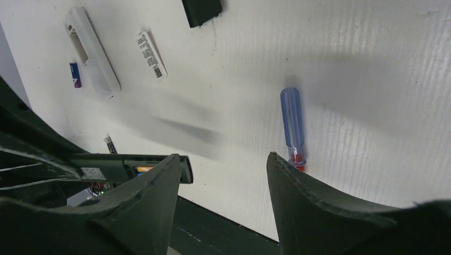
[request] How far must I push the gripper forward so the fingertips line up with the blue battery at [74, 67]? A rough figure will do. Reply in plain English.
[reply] In the gripper's forward direction, the gap from the tips to the blue battery at [74, 67] measures 0.25 m.
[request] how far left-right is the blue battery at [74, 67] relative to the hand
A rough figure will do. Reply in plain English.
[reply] Relative to the jaws, the side-to-side position of the blue battery at [74, 67] is 0.26 m left.
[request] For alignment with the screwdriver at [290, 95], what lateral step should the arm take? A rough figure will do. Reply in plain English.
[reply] Measured sideways from the fingers, the position of the screwdriver at [290, 95] is 0.06 m right.
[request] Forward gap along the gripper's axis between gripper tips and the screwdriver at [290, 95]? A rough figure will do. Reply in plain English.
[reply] Only counting the approach direction, the screwdriver at [290, 95] is forward of the fingertip plane by 0.06 m.
